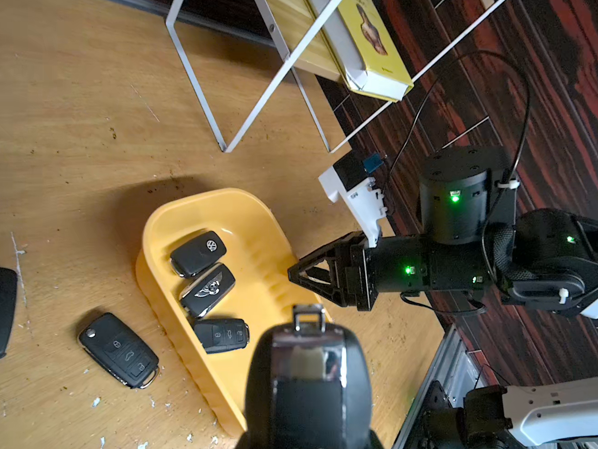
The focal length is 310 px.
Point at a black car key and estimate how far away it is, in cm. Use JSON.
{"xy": [113, 343], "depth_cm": 26.0}
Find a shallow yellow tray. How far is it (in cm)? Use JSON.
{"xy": [228, 212], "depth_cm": 37.9}
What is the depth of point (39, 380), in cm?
23.4
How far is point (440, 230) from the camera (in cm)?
25.5
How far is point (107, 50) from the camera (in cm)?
37.8
